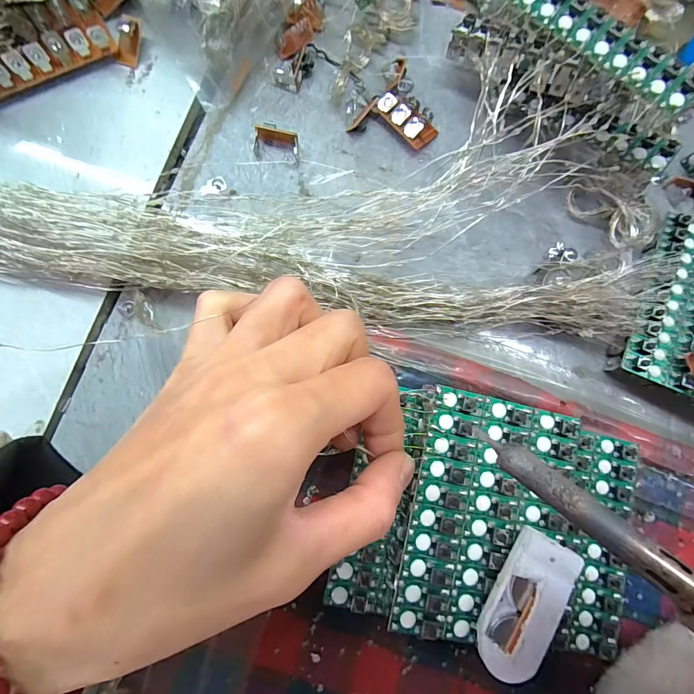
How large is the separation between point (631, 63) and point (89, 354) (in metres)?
0.270

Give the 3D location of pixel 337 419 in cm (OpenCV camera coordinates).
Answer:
(-0.3, 2.0, 9.6)

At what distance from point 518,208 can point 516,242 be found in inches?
0.78

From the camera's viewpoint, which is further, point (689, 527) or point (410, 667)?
point (689, 527)

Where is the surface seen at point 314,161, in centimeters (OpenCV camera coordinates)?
(-1.8, -10.0, 19.0)

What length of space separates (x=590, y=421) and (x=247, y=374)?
0.574ft

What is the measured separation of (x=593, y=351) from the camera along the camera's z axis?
0.635ft

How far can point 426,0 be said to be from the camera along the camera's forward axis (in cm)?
21.0

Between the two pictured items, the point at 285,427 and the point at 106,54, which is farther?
the point at 106,54

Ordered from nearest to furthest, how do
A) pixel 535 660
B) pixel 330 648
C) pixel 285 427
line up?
pixel 285 427, pixel 535 660, pixel 330 648

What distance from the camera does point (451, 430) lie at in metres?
0.146

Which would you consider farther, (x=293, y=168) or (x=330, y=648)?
(x=293, y=168)

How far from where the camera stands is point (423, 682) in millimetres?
160

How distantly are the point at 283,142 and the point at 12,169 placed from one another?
0.129 m

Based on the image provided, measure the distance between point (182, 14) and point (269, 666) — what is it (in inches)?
11.96

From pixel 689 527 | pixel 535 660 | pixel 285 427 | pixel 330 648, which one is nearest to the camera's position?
pixel 285 427

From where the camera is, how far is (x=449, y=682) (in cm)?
16.2

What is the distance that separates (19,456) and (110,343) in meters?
0.063

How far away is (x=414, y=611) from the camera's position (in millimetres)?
137

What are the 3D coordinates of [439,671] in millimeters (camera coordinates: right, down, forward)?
(42, 148, 162)

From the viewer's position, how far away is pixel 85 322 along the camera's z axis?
0.546ft

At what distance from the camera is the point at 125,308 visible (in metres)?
0.170

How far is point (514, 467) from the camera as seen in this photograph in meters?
0.091
